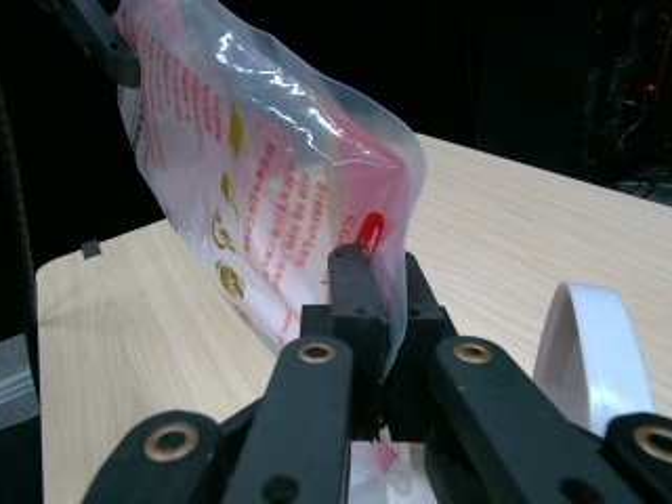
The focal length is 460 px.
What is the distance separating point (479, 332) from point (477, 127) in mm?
1378

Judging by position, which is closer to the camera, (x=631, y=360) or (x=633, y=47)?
(x=631, y=360)

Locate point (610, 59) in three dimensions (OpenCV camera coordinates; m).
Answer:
(0.956, -0.671, 1.601)

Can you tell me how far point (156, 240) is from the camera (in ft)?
1.87

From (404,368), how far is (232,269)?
109mm

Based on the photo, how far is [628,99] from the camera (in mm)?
1702

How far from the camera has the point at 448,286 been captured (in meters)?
0.41

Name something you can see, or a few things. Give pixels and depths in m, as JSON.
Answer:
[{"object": "sealed strip", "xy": [395, 286], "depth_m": 0.088}, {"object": "bag", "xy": [271, 179], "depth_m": 0.134}]

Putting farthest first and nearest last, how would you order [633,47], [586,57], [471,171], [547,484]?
[633,47] > [586,57] > [471,171] > [547,484]

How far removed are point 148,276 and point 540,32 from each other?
1.38m

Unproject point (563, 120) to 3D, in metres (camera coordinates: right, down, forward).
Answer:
(0.734, -0.424, 1.480)

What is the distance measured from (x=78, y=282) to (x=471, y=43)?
1.38 m

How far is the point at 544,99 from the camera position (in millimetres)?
1468

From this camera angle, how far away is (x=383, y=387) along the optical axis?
3.30 inches

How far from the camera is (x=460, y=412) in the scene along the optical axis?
0.205 ft

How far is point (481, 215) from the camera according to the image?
20.13 inches

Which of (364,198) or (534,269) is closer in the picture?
(364,198)

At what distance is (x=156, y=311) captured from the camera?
1.455 feet
